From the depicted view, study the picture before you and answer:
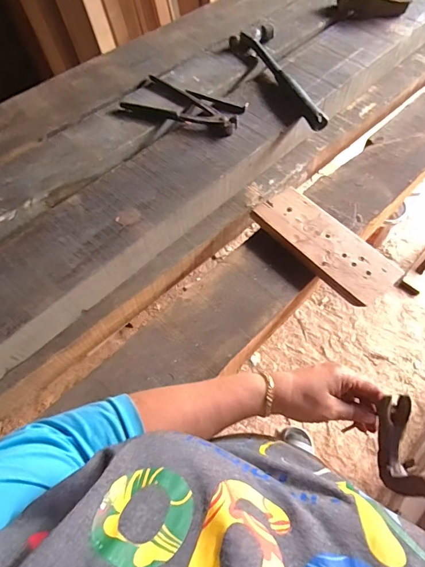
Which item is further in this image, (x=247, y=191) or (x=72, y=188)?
(x=247, y=191)

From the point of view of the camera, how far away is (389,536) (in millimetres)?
232

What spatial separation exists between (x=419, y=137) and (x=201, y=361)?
0.649 m

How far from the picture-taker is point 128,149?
659mm

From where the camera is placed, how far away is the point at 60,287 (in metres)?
0.529

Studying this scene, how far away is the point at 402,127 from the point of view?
79.8 centimetres

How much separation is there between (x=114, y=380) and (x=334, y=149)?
0.654 m

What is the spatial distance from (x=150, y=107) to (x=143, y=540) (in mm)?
689

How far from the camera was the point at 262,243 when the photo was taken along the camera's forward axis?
0.650 metres

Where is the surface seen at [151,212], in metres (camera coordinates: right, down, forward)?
(-0.096, -0.111, 0.592)

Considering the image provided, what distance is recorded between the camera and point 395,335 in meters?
1.420

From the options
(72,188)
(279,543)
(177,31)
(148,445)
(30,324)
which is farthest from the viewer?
(177,31)

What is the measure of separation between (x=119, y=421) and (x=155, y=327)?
22.9cm

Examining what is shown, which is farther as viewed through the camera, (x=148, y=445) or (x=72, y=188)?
(x=72, y=188)

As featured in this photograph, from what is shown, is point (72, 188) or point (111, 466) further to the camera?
point (72, 188)

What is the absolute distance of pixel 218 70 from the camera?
0.765 m

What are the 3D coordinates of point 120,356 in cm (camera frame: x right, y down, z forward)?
(-13.6, 10.8, 55.9)

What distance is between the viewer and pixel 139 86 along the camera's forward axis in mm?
731

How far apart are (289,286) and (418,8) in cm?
76.9

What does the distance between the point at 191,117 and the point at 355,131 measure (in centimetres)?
39.2

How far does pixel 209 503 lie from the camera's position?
23.0 centimetres

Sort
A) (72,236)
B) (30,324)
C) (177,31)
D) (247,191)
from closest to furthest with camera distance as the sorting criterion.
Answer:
(30,324) → (72,236) → (247,191) → (177,31)

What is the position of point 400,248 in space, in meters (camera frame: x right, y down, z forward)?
(0.788, -0.146, 1.587)
